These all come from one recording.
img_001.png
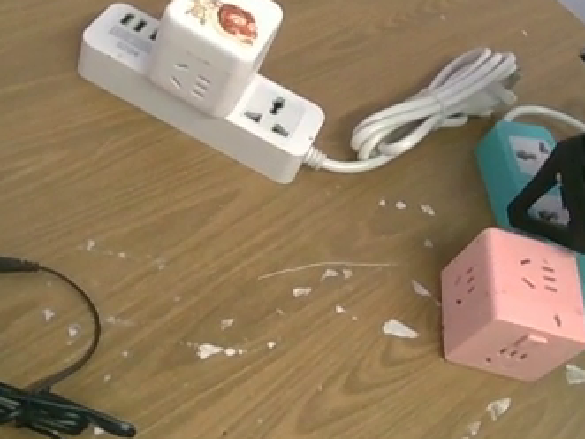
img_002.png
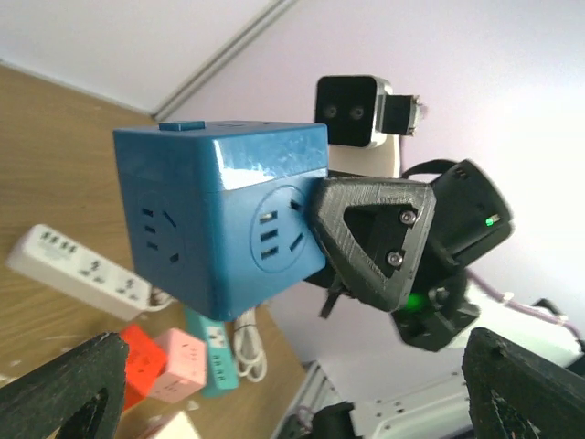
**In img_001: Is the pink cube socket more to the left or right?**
right

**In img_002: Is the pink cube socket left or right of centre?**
left

